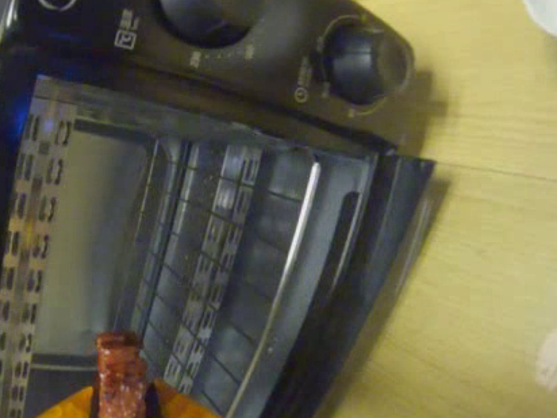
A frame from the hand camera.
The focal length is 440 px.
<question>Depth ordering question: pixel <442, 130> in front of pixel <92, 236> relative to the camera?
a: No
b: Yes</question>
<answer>b</answer>
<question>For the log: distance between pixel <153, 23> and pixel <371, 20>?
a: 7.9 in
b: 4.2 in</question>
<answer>b</answer>
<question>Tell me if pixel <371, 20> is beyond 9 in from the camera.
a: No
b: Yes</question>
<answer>a</answer>
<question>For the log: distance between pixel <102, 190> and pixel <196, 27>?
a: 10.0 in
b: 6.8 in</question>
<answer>a</answer>
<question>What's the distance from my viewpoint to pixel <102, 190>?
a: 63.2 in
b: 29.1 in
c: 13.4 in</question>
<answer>c</answer>
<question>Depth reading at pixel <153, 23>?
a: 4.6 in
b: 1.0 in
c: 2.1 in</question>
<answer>a</answer>
